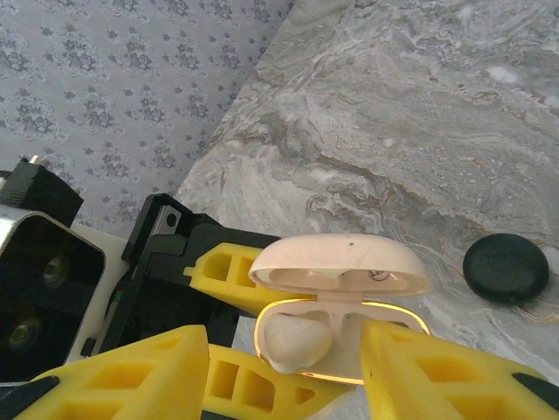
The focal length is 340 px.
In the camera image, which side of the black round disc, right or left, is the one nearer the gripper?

left

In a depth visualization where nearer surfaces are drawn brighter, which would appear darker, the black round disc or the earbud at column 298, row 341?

the black round disc

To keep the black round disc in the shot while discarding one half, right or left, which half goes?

left

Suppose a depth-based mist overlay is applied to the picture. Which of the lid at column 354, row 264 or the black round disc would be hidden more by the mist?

the black round disc

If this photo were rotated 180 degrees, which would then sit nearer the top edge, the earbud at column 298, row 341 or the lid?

the earbud

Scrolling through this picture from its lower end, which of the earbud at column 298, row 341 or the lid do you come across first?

the earbud

